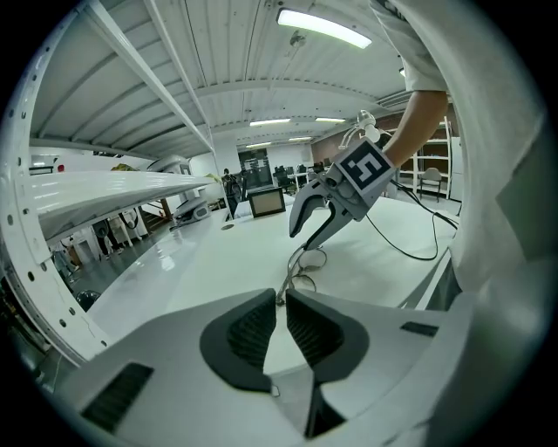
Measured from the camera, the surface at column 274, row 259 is 27.9 cm away.
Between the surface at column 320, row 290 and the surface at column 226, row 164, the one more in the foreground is the surface at column 320, row 290.
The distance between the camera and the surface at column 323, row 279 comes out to 20.1 cm.
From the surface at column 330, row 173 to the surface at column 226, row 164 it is 543.8 cm.
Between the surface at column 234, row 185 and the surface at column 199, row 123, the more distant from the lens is the surface at column 234, row 185.
